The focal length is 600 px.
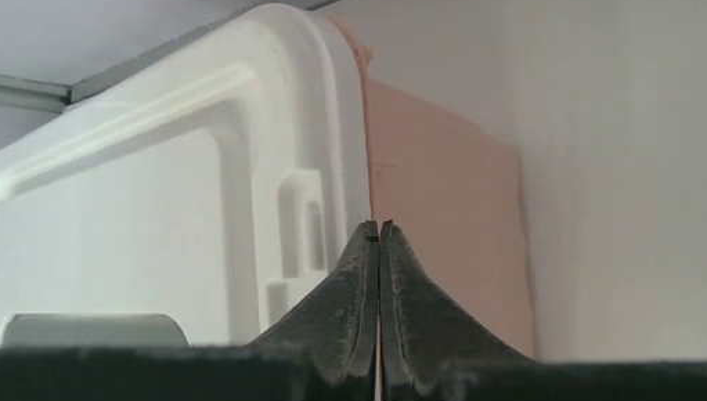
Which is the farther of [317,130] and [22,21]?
[22,21]

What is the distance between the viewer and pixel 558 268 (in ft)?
0.87

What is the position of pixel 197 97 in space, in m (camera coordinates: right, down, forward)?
(-0.048, -0.032, 0.186)

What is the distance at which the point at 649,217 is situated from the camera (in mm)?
239

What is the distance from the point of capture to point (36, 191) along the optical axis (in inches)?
10.79

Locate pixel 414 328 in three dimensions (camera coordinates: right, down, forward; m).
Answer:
(0.009, 0.018, 0.084)

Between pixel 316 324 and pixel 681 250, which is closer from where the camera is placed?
pixel 316 324

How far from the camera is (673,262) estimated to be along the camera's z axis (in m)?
0.23

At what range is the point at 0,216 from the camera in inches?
12.15

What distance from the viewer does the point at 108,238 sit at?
223 mm

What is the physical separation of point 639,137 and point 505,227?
68mm

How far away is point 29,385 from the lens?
3.4 centimetres

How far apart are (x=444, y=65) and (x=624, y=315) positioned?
15.5cm

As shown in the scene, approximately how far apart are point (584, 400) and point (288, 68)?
0.13 metres

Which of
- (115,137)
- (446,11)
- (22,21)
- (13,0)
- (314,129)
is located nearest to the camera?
(314,129)

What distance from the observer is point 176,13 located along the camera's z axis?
1.609 feet

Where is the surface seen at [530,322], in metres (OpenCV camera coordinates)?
(0.082, 0.056, 0.274)

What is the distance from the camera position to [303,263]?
152mm

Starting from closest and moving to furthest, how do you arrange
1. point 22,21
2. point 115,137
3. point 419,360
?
point 419,360 → point 115,137 → point 22,21

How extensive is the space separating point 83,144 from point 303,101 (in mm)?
129

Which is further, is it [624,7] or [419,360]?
[624,7]

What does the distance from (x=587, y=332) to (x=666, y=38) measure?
0.13m

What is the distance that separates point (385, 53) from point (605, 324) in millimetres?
193
